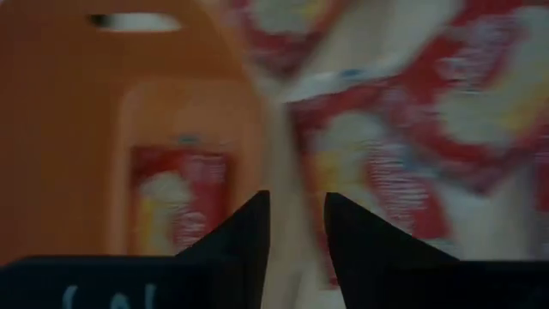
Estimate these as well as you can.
fingertip-to-top popcorn bag seen at (464, 101) lateral offset = 13.8 centimeters right
in-hand camera vertical offset from the tool axis to the top popcorn bag seen at (464, 101) = 2.2 centimeters up
TCP to the top popcorn bag seen at (464, 101) along tool axis = 12.3 centimeters
